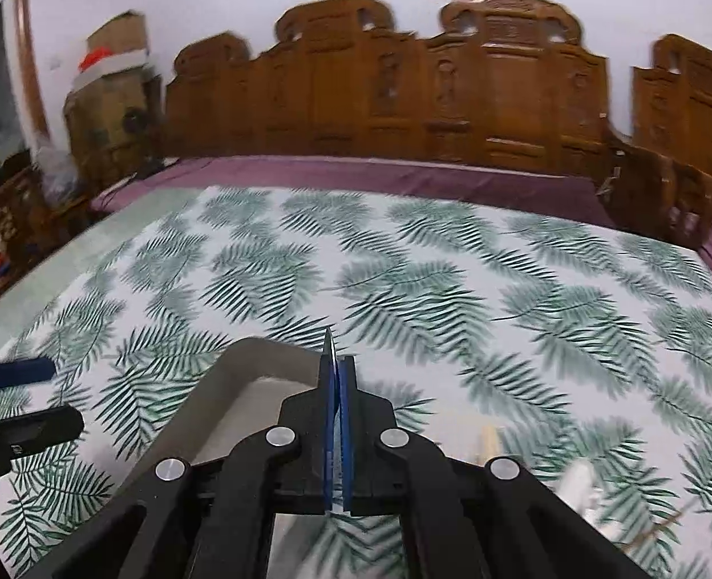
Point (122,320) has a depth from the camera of sixteen inches.
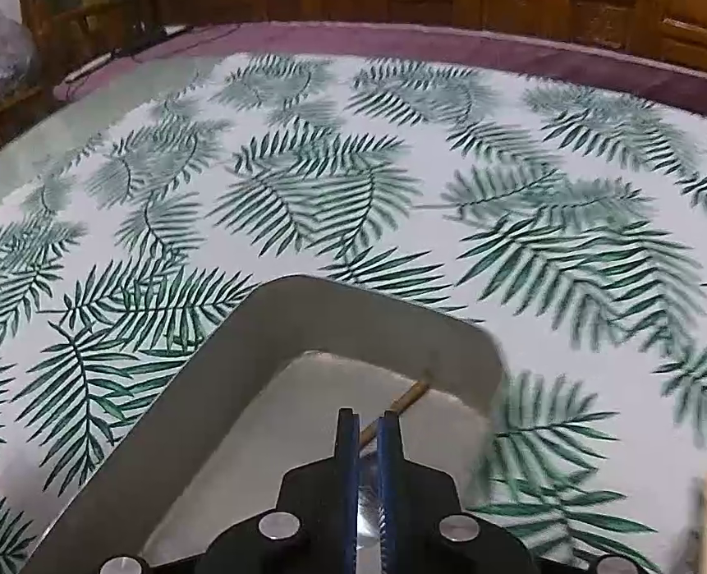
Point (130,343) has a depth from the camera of twelve inches.
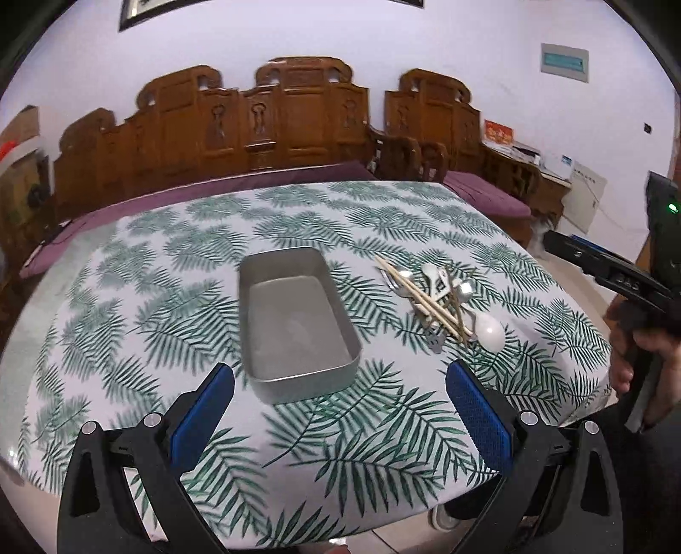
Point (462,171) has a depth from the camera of fifty-eight inches.
